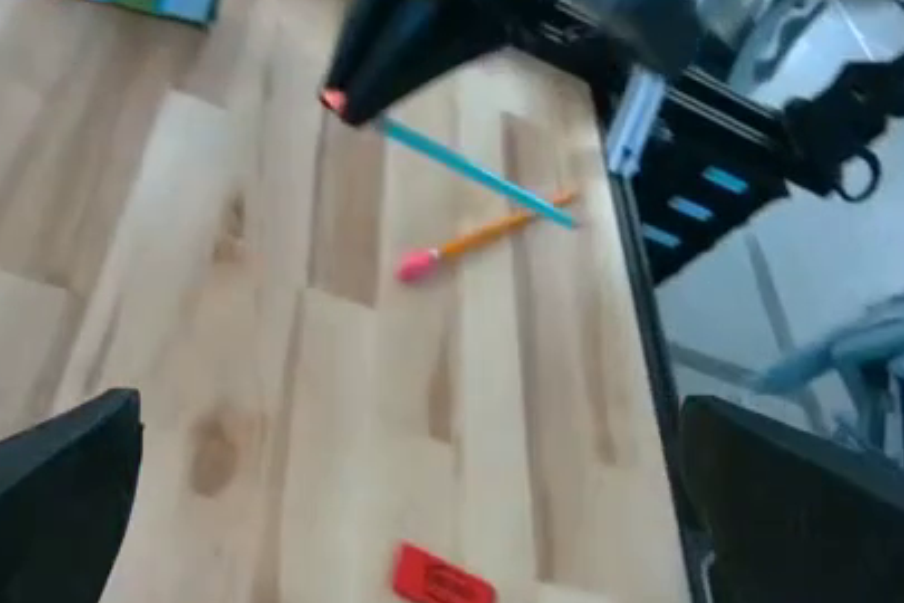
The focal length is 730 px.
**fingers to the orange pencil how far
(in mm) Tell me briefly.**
The gap is 297 millimetres.

